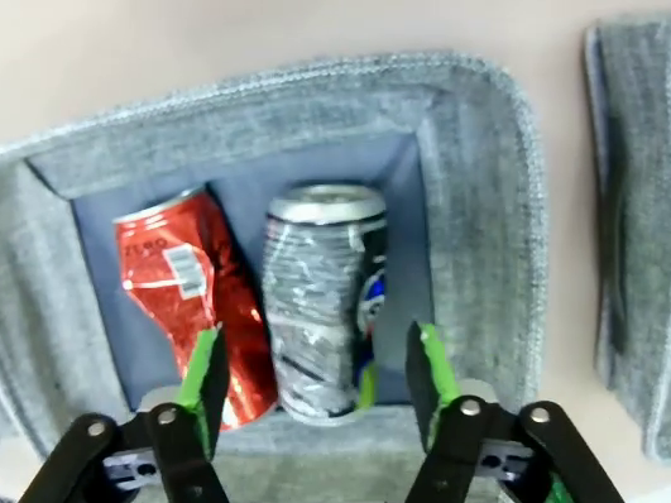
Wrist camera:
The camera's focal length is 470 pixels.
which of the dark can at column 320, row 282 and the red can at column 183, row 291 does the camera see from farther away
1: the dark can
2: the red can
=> 2
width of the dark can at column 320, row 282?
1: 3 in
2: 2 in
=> 2
